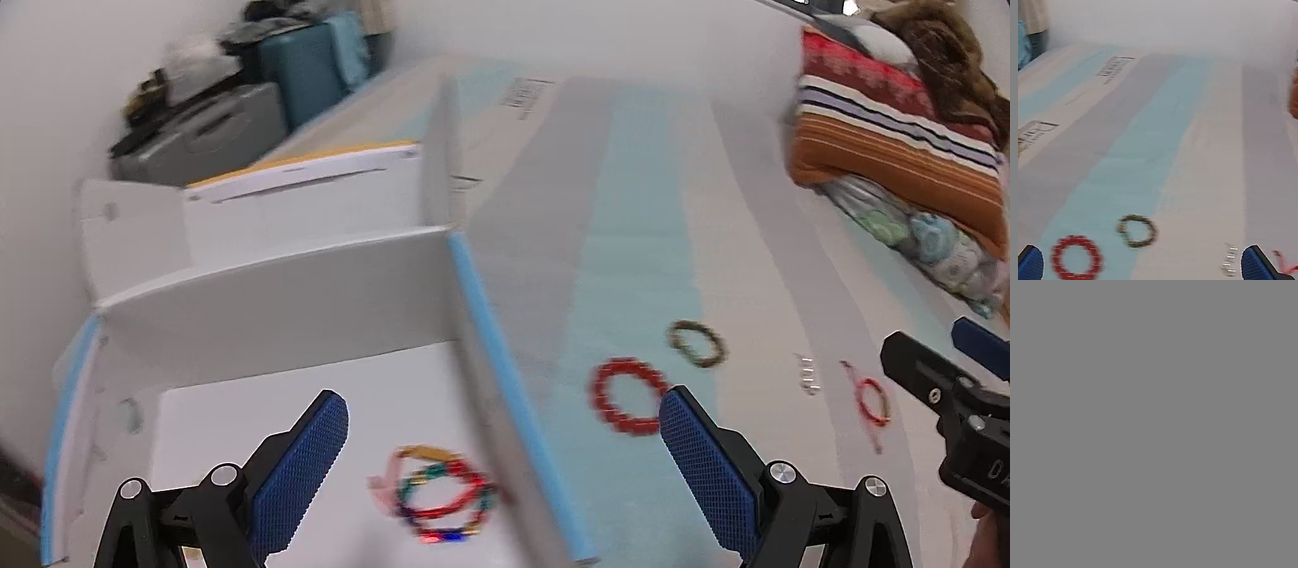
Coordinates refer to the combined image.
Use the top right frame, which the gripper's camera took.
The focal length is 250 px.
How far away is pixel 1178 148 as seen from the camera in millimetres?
552

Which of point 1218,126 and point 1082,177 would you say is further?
point 1218,126

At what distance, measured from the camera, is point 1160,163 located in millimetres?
502

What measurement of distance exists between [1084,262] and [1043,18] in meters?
1.306

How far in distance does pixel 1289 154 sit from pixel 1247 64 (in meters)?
0.678

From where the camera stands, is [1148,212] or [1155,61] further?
[1155,61]

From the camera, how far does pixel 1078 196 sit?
39.9 cm

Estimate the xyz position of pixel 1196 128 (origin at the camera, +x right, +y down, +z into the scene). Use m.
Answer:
(0.099, -0.033, 0.640)

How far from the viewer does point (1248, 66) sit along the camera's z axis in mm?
1074

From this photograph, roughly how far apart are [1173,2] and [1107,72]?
485mm

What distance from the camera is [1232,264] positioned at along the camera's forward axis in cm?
30.0

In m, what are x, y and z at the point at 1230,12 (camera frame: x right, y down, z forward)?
(0.340, -0.607, 1.007)

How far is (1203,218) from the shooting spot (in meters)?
0.375

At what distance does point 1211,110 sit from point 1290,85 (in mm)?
498

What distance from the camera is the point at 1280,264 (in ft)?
0.975

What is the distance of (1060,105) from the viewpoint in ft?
2.413
